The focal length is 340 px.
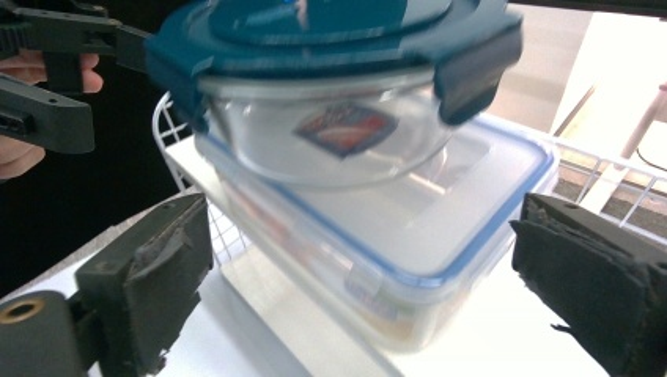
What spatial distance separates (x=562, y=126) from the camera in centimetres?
162.9

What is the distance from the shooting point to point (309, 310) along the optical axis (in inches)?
15.55

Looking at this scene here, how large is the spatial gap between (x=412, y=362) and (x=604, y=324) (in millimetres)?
116

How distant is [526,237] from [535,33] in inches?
62.37

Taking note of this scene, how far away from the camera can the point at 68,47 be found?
7.97 inches

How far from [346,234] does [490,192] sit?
70mm

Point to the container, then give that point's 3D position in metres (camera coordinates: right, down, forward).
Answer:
[409, 252], at (0.030, 0.025, 0.135)

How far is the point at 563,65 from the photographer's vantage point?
1337 millimetres

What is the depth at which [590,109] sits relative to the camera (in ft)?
5.60

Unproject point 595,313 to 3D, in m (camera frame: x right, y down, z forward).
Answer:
(0.054, 0.026, 0.069)

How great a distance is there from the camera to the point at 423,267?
13.0 cm

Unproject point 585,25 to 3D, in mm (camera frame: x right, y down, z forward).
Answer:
(915, -588, 1227)

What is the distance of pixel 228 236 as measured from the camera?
51.0 centimetres

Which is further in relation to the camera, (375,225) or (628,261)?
(375,225)

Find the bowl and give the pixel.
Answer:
[331,118]

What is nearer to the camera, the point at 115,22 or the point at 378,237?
the point at 378,237

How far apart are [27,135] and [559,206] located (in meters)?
0.18

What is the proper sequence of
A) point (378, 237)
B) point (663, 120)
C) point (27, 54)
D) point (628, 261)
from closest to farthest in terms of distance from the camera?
point (628, 261) < point (378, 237) < point (27, 54) < point (663, 120)

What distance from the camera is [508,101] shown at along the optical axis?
5.122 ft
